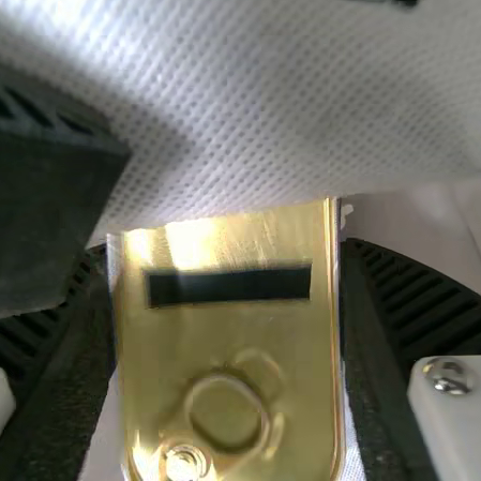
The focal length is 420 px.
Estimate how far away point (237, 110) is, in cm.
5.5
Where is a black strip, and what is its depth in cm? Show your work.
Pixel: (169, 288)
Edges: (148, 289), (310, 282)
Apparent size = sqrt((310 - 148)^2 + (289 - 282)^2) = 162 px
True size: about 3.7 cm
Distance from the camera = focal length * true size / apparent size = 420 * 3.7 / 162 = 9.6 cm
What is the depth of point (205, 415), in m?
0.096
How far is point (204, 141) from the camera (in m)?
0.057
